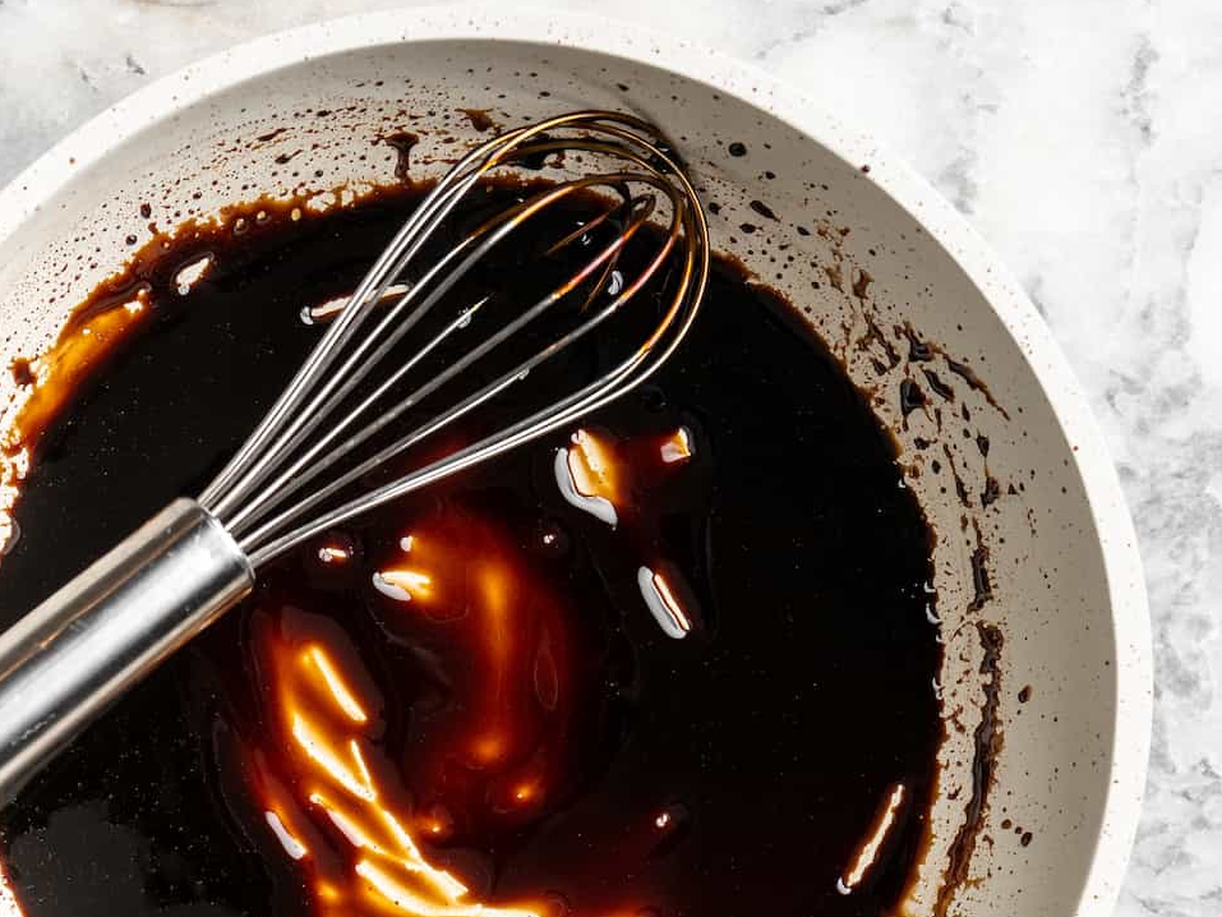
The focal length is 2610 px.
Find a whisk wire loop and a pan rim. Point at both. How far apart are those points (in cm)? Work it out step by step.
Whisk wire loop: at (437, 271), depth ≈ 50.1 cm
Pan rim: at (1094, 485), depth ≈ 46.7 cm
Offset in the image plane ≈ 12.6 cm
Depth offset = 50.1 − 46.7 = 3.4 cm
Straight-line distance = √(offset in the image plane² + depth offset²) = √(12.6² + 3.4²) = 13.1 cm
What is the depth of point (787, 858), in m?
0.507
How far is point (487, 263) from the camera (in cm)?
50.5
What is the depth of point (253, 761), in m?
0.504
